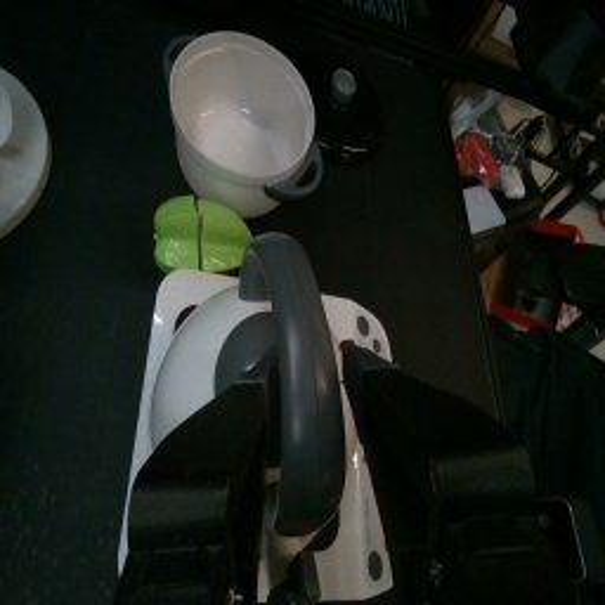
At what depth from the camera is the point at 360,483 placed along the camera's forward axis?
25.6 centimetres

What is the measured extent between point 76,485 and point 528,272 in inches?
51.29

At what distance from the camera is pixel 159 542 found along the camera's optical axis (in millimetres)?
69

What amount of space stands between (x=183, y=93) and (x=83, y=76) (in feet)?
0.336

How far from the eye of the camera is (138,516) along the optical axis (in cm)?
6.9

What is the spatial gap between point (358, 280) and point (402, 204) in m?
0.098

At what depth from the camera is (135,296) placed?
28.6 cm

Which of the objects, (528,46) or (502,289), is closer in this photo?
(528,46)

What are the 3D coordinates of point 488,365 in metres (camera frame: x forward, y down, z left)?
(0.374, 0.045, -0.187)

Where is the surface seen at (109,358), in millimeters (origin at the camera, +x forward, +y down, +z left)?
(267, 28, 141)

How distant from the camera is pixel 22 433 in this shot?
238 millimetres

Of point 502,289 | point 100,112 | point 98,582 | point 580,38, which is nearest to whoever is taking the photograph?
point 98,582

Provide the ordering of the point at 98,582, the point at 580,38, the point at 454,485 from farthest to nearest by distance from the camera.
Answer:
1. the point at 580,38
2. the point at 98,582
3. the point at 454,485

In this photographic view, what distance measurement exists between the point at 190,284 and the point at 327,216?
160 millimetres

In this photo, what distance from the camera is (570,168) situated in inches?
54.79

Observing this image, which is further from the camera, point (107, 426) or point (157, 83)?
point (157, 83)

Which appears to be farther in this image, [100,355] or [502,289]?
[502,289]

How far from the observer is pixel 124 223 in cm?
30.2

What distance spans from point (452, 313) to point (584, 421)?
0.304m

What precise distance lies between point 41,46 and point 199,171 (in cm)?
18.4

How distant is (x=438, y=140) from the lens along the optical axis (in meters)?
0.457

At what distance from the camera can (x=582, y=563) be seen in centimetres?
26.1

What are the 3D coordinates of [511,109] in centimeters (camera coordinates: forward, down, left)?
(72.0, -28.9, -40.8)
